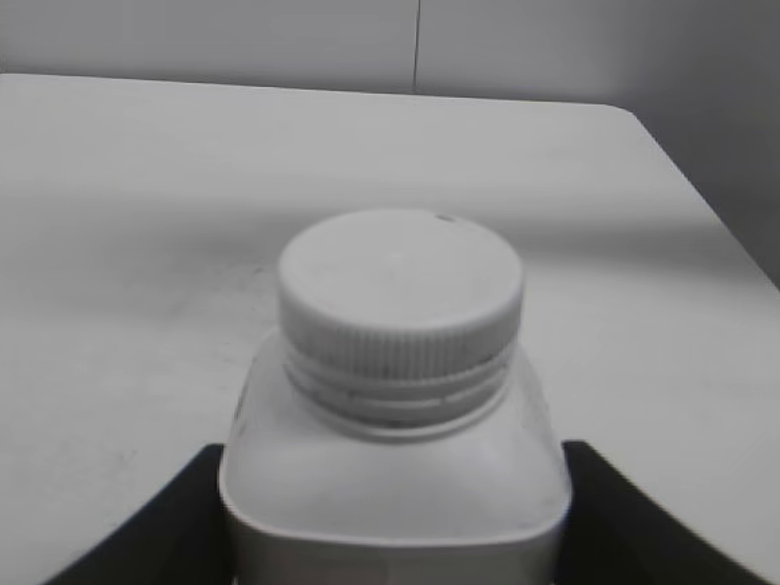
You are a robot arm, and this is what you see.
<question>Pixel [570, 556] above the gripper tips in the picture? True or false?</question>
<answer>False.</answer>
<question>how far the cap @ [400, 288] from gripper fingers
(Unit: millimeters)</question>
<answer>Estimated at 46 mm.</answer>
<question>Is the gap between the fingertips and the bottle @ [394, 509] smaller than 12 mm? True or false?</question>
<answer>False</answer>
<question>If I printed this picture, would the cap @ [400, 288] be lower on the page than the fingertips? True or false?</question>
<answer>False.</answer>
